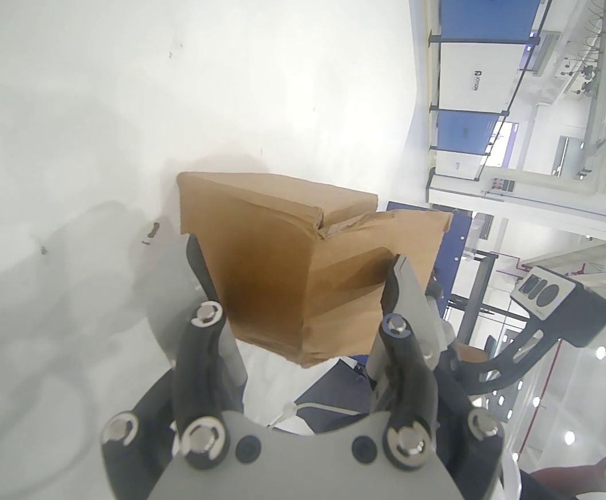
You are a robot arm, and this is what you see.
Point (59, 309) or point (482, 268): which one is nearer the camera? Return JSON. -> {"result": "point (59, 309)"}
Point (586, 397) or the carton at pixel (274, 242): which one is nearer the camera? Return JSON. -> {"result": "carton at pixel (274, 242)"}
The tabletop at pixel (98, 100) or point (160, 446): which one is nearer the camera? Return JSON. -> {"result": "point (160, 446)"}
